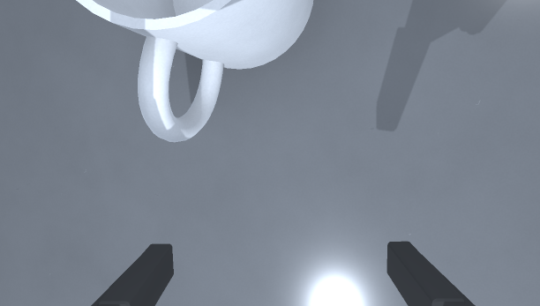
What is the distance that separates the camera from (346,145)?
0.575 ft

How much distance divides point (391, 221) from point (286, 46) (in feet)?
0.343

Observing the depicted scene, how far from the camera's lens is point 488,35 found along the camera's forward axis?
0.157 metres

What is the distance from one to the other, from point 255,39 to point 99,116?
119 millimetres

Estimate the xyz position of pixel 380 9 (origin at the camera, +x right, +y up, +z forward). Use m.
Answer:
(0.054, 0.071, 0.165)

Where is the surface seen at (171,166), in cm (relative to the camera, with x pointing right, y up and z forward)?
(-5.6, -0.7, 19.5)

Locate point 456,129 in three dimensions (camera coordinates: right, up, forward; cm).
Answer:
(9.1, 1.2, 16.4)

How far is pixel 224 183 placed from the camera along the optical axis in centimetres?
19.0

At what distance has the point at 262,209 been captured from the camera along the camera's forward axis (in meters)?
0.188

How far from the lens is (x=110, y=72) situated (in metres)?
0.196

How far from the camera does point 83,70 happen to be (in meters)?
0.199

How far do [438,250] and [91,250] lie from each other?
7.85 inches

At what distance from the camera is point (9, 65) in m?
0.208

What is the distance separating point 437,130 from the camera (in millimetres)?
166

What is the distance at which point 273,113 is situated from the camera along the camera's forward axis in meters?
0.180
